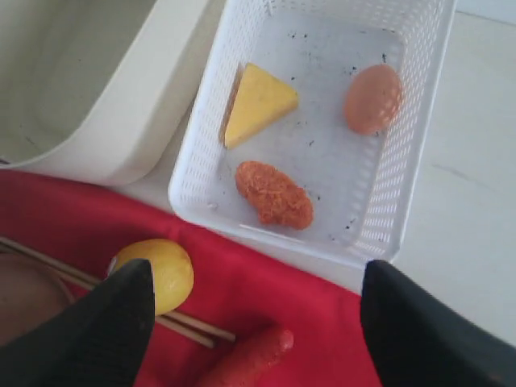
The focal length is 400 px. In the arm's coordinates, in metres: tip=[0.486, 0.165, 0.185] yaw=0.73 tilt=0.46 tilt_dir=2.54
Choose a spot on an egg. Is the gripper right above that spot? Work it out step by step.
Egg: pixel (373, 97)
Where the gripper would land: (278, 252)
Gap right in the picture: about 0.068 m
Gap up in the picture: about 0.112 m
Picture right, in the arm's axes = (cos(yaw), sin(yaw)) = (cos(0.73), sin(0.73)) = (0.745, 0.667)
Picture up, in the arm's axes = (-sin(yaw), cos(yaw)) = (-0.667, 0.745)
Move = gap right * picture right + gap up * picture up = 0.068 * (0.745, 0.667) + 0.112 * (-0.667, 0.745) = (-0.024, 0.129) m
Target = tip + move = (0.486, 0.165) + (-0.024, 0.129) = (0.462, 0.294) m
Distance to move = sqrt((-0.024)^2 + 0.129^2) = 0.131 m
Lined up (within 0.02 m)? 0.131 >= 0.02, so no
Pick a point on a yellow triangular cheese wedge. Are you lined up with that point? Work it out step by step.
Yellow triangular cheese wedge: pixel (264, 98)
Where the gripper would land: (278, 252)
Gap right in the picture: about -0.014 m
Gap up in the picture: about 0.113 m
Picture right, in the arm's axes = (cos(yaw), sin(yaw)) = (cos(0.73), sin(0.73)) = (0.745, 0.667)
Picture up, in the arm's axes = (-sin(yaw), cos(yaw)) = (-0.667, 0.745)
Move = gap right * picture right + gap up * picture up = -0.014 * (0.745, 0.667) + 0.113 * (-0.667, 0.745) = (-0.086, 0.075) m
Target = tip + move = (0.486, 0.165) + (-0.086, 0.075) = (0.400, 0.240) m
Distance to move = sqrt((-0.086)^2 + 0.075^2) = 0.114 m
Lined up (within 0.02 m)? 0.114 >= 0.02, so no
